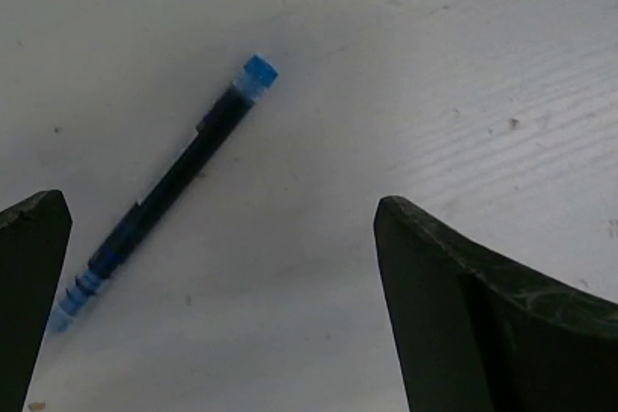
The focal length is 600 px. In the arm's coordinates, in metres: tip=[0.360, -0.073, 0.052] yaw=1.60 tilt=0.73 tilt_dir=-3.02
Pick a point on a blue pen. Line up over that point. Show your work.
Blue pen: pixel (191, 159)
Spot straight below the gripper: (234, 178)
Gap right in the image ~ -0.012 m
Gap up in the image ~ 0.007 m
Image right, in the arm's axes = (cos(yaw), sin(yaw)) = (cos(1.60), sin(1.60)) = (-0.029, 1.000)
Image up, in the arm's axes = (-sin(yaw), cos(yaw)) = (-1.000, -0.029)
Move = gap right * image right + gap up * image up = -0.012 * (-0.029, 1.000) + 0.007 * (-1.000, -0.029) = (-0.007, -0.012) m
Target = tip + move = (0.360, -0.073) + (-0.007, -0.012) = (0.353, -0.085) m
Distance to move = sqrt((-0.007)**2 + (-0.012)**2) = 0.014 m
Lined up before moving (within 0.02 m)? 0.014 < 0.02, so yes
